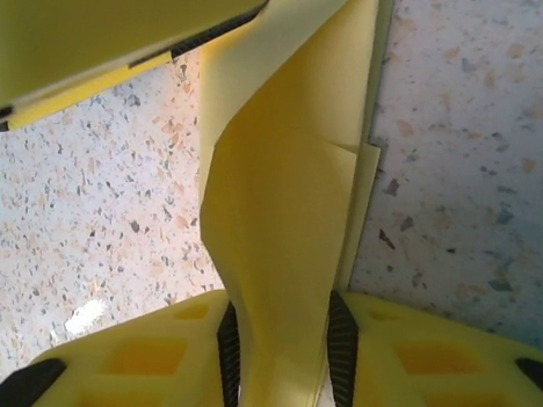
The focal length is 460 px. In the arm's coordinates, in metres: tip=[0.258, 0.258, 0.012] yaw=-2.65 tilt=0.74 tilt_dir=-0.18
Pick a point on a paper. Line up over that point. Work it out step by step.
Paper: pixel (290, 81)
Going straight down, the gripper lands at: (300, 304)
Gap right in the picture ~ 0.000 m
Gap up in the picture ~ 0.047 m
Picture right, in the arm's axes = (cos(yaw), sin(yaw)) = (cos(-2.65), sin(-2.65)) = (-0.882, -0.472)
Picture up, in the arm's axes = (-sin(yaw), cos(yaw)) = (0.472, -0.882)
Move = gap right * picture right + gap up * picture up = 0.000 * (-0.882, -0.472) + 0.047 * (0.472, -0.882) = (0.022, -0.041) m
New position = tip + move = (0.258, 0.258) + (0.022, -0.041) = (0.280, 0.217) m
Length of the move = sqrt(0.022**2 + (-0.041)**2) = 0.047 m
Lined up before the move (within 0.02 m)? 0.047 >= 0.02, so no
